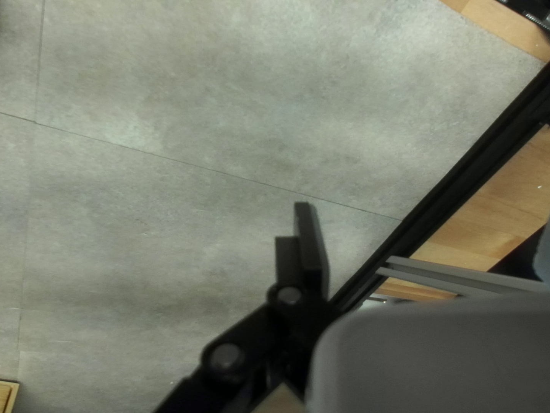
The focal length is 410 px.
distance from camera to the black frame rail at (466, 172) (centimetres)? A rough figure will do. 33
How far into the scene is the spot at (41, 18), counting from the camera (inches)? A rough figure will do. 9
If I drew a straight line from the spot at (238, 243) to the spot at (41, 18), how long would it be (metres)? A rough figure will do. 0.22
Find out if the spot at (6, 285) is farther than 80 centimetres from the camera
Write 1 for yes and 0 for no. 0
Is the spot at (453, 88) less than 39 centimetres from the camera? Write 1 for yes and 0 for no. 1
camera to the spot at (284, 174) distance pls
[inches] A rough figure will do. 13
